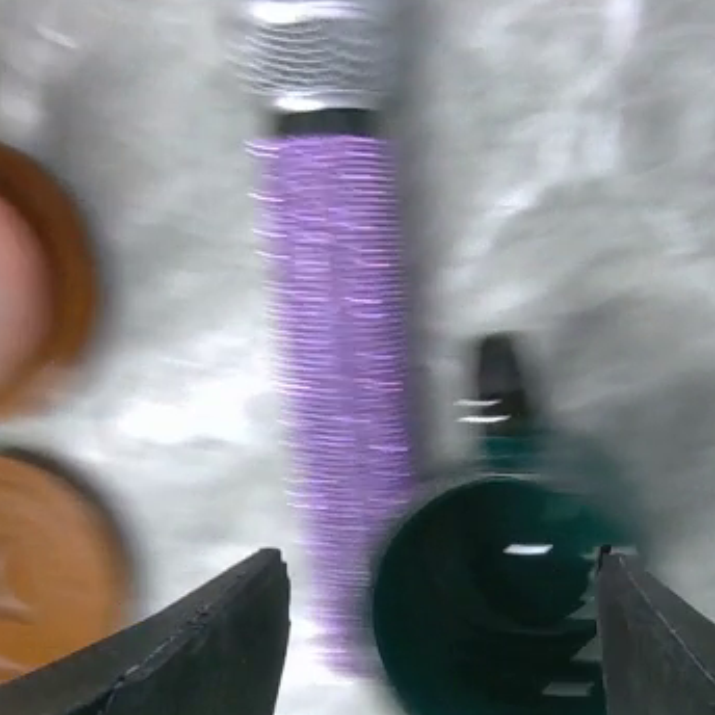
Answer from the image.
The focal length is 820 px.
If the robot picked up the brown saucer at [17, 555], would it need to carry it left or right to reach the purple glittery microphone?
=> right
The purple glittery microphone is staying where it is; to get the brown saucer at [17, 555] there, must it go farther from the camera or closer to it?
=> closer
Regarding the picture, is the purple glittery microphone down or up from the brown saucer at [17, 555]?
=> up
